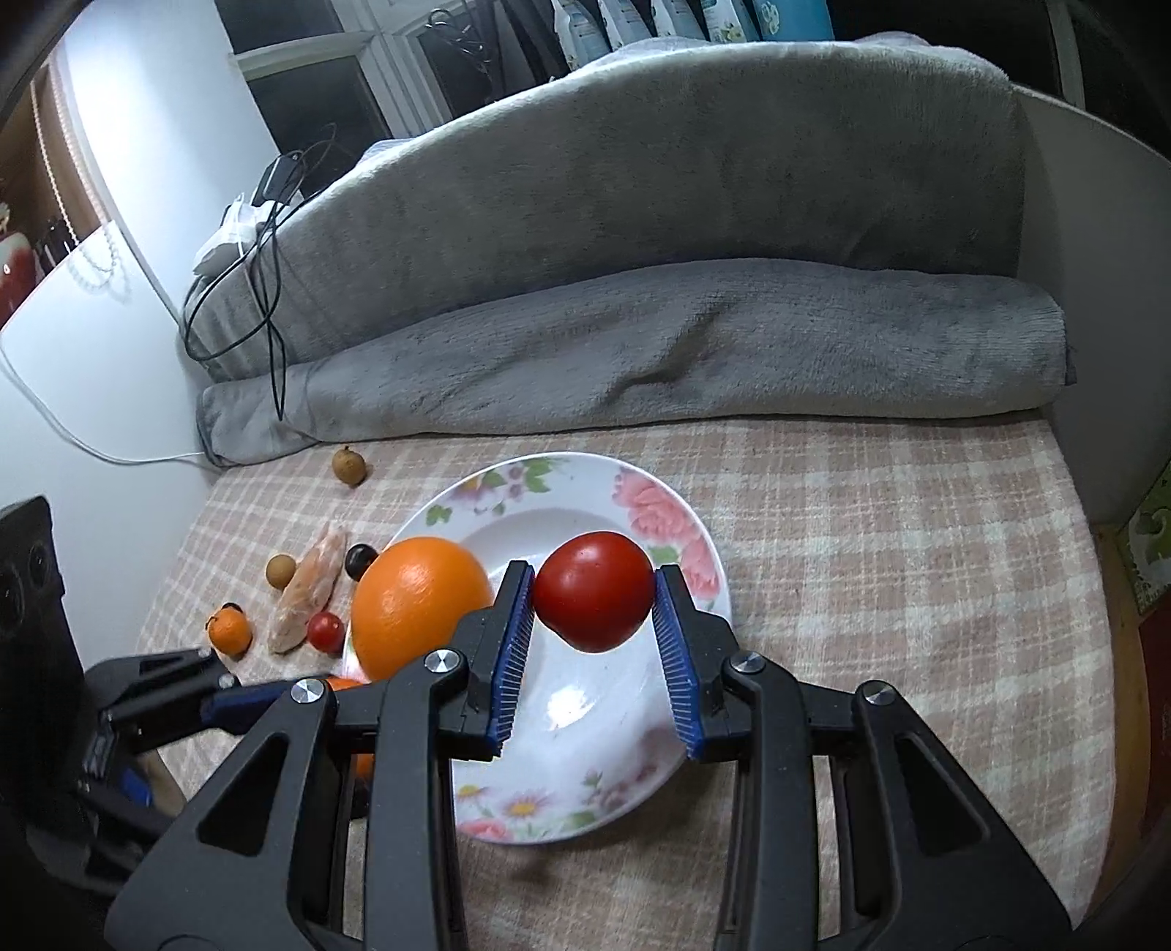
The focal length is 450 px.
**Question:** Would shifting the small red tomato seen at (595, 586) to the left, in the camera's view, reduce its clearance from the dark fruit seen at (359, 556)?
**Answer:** yes

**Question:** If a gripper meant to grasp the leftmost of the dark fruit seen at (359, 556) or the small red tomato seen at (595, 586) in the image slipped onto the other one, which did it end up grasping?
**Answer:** the small red tomato

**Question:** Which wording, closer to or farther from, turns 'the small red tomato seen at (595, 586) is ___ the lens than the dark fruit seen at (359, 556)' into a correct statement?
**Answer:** closer to

